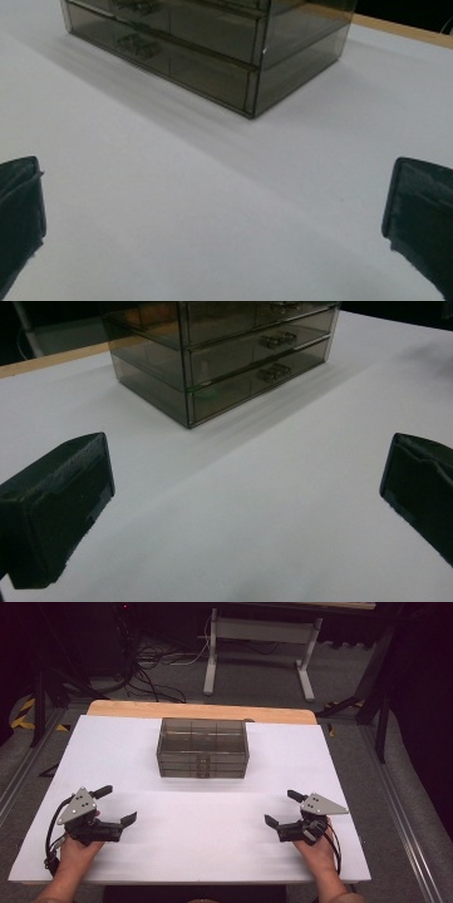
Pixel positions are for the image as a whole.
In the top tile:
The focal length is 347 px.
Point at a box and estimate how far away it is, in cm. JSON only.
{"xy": [205, 18], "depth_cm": 21.9}
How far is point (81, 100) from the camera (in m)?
0.252
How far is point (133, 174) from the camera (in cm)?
19.1
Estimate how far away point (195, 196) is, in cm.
17.7
